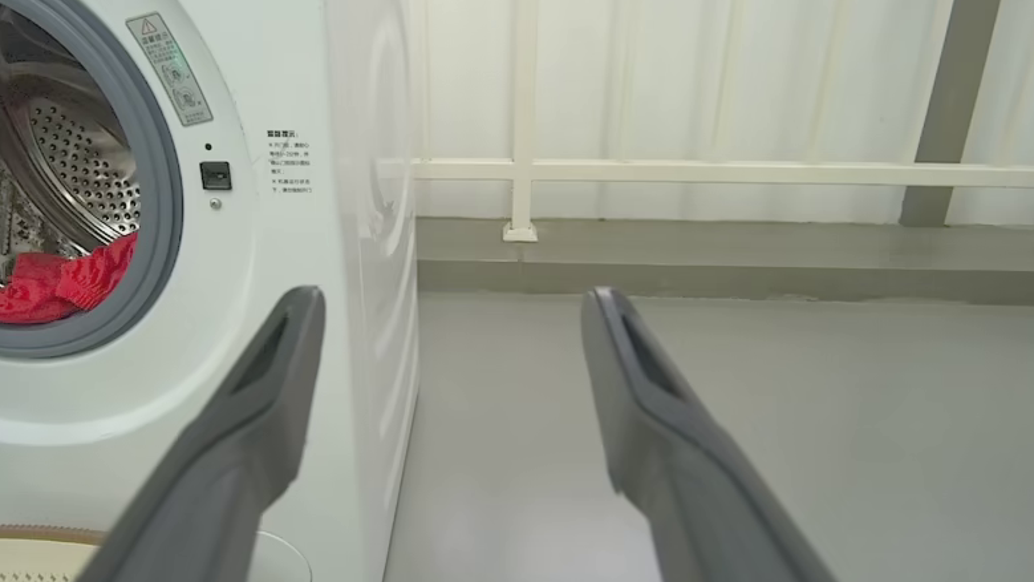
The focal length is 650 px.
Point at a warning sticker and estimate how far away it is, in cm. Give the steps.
Pixel: (146, 25)
Edges: (142, 16), (201, 123)
Span in the image = √((201 - 142)² + (123 - 16)²) = 122 px
Real span ≈ 8.3 cm
Depth = focal length × real span / span in the image = 650 × 8.3 / 122 = 44.2 cm
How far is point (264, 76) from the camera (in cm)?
43.9
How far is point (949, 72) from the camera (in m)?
1.235
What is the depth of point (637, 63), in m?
1.272
